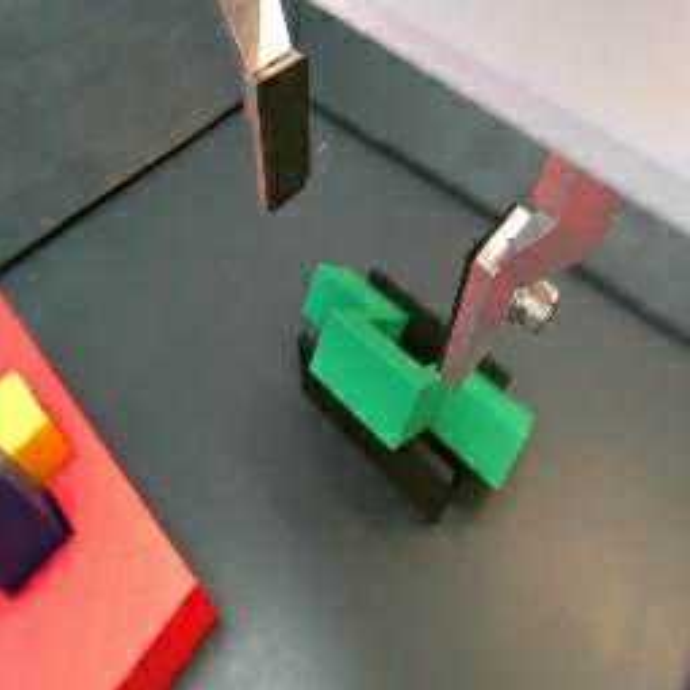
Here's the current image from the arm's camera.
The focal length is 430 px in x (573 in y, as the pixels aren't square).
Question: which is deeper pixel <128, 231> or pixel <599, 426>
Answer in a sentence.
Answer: Pixel <128, 231> is deeper.

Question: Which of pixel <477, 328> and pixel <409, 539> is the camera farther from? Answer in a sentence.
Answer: Pixel <409, 539>, it's more distant.

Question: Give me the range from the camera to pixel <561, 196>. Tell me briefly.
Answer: Looks like 9.3 cm.

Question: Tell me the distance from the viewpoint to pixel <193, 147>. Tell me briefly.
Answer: Somewhere near 47.3 cm.

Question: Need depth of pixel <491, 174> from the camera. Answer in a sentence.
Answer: Its depth is about 41.8 cm.

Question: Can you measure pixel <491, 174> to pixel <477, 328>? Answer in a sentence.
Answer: It's about 33.9 cm.

